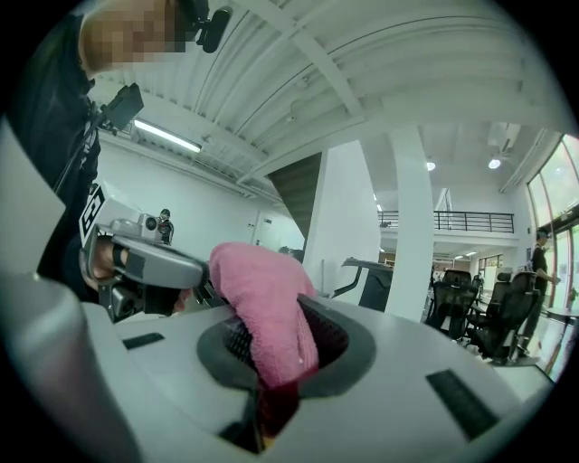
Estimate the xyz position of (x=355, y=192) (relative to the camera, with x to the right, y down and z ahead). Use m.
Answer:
(1.244, -0.683, 2.246)

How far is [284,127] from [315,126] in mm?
443

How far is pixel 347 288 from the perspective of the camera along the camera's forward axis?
128.1cm

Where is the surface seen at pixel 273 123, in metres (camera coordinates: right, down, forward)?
(-0.178, -1.488, 1.613)

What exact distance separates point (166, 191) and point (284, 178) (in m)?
2.713

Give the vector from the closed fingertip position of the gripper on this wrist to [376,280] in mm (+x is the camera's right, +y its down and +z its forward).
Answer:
(835, 412, 972)

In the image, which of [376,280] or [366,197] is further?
[366,197]

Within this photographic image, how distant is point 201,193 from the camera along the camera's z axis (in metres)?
3.026

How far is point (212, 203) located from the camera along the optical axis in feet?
10.631

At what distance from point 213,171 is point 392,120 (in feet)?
11.733

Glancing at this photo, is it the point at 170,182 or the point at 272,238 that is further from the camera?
the point at 272,238

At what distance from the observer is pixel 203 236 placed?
312.2cm

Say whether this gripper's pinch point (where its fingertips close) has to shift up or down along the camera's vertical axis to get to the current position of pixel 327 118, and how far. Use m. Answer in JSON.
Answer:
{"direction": "up", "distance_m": 1.425}

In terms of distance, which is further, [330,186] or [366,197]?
[366,197]

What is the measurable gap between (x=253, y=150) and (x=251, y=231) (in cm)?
244.0

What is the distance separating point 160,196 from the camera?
7.802 ft

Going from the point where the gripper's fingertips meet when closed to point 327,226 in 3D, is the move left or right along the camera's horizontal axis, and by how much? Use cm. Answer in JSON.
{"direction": "right", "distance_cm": 50.4}

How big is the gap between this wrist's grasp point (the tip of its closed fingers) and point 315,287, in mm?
1532

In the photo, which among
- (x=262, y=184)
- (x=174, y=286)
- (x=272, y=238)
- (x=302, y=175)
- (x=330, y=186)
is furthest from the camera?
(x=272, y=238)

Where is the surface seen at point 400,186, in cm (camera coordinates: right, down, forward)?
(75.1, -28.7, 72.6)

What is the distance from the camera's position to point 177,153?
2481mm

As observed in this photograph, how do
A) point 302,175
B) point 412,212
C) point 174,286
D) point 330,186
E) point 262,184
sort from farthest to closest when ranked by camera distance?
point 262,184 > point 302,175 > point 330,186 > point 412,212 > point 174,286

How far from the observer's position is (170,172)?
8.088 ft

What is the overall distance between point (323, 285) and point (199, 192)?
132.99 inches

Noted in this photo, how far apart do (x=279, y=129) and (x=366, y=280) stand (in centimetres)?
220.2

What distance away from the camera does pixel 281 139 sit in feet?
6.286

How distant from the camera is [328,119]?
1373 millimetres
